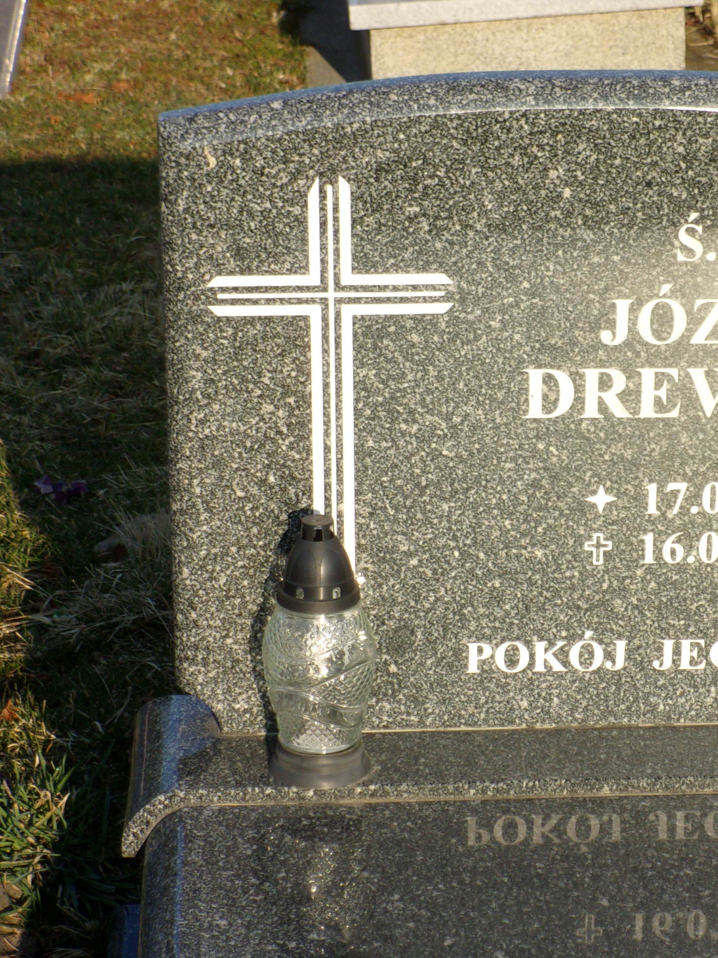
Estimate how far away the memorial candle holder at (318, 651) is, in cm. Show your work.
Edge pixels: (318, 514), (318, 789)
Actual span ≈ 24.7 cm
Span in the image = 789 − 514 = 275 px
Focal length ≈ 3490 px
Depth = focal length × actual span ÷ span in the image = 3490 × 24.7 ÷ 275 = 313.5 cm
